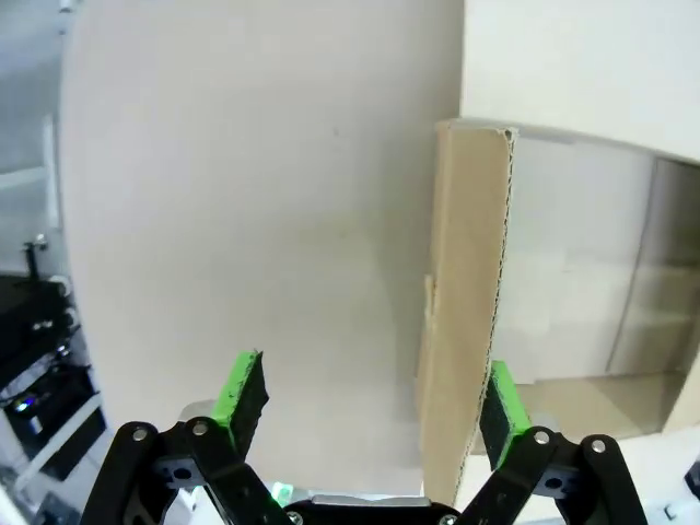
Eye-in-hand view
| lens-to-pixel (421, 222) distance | 11.9 in |
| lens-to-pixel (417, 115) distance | 10.9 in |
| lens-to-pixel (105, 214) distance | 12.2 in |
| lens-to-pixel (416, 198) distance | 11.7 in |
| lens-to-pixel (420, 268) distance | 12.4 in |
